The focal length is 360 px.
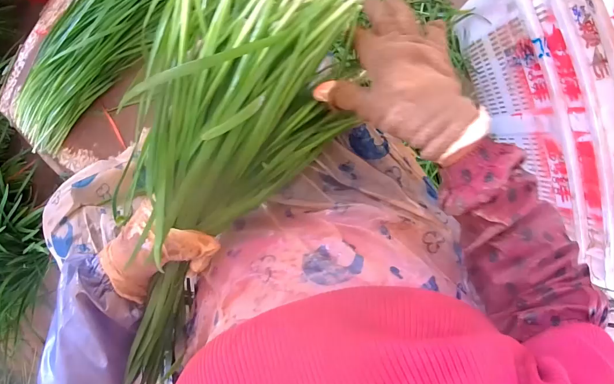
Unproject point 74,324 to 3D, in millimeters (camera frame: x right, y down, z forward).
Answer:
(-211, 117, 256)

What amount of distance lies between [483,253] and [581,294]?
0.098 meters

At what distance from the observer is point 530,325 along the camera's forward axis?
0.750ft

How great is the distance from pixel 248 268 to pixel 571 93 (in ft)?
1.873

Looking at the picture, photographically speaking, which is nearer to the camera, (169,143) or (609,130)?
(169,143)

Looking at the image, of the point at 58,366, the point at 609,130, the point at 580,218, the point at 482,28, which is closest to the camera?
the point at 58,366

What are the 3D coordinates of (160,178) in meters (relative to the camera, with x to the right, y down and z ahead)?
(-0.119, -0.012, 0.273)

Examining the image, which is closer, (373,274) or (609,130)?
(373,274)

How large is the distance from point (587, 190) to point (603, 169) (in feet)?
0.295

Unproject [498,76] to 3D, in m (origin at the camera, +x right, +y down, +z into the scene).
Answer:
(0.410, -0.253, 0.654)

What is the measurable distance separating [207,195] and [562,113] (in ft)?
1.853

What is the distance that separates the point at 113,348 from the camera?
0.849 ft

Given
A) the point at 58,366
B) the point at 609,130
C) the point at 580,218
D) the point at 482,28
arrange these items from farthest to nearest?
the point at 482,28 > the point at 580,218 > the point at 609,130 > the point at 58,366

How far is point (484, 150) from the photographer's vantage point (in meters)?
0.258

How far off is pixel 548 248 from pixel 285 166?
0.253m

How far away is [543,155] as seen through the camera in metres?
0.590

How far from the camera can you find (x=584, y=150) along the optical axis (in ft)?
1.563

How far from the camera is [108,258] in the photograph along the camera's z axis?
0.274 m

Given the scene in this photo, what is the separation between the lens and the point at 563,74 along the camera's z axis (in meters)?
0.449

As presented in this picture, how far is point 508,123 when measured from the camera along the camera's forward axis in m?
0.689

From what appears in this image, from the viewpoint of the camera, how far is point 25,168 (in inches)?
27.71

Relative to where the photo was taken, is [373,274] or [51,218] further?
[51,218]

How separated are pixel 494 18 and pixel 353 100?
1.690 feet
